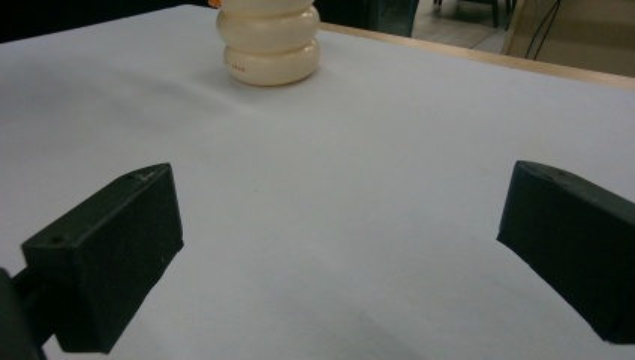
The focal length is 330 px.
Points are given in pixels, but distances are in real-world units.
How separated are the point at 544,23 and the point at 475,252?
1457 mm

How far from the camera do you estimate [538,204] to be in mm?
79

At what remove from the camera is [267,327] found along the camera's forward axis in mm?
139

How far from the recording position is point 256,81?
323 mm

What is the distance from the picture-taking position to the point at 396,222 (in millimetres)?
184

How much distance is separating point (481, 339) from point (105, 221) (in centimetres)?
14.1

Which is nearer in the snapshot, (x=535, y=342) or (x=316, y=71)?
(x=535, y=342)

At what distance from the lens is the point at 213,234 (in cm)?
18.1

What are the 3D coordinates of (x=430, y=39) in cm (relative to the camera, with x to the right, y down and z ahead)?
(93.7, -115.2, 267.2)

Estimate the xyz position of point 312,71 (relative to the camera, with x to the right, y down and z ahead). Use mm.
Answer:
(-5, -112, 338)

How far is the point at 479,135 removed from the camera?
0.820 feet

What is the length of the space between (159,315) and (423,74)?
323 mm

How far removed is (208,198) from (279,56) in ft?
0.559

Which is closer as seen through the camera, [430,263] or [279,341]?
[279,341]

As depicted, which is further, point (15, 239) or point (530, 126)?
point (530, 126)

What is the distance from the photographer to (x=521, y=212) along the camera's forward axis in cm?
8.3

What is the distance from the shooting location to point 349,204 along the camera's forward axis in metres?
0.196

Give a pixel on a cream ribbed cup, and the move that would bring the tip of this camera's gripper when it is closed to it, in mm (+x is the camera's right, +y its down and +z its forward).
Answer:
[268,41], offset (-53, -133, 185)
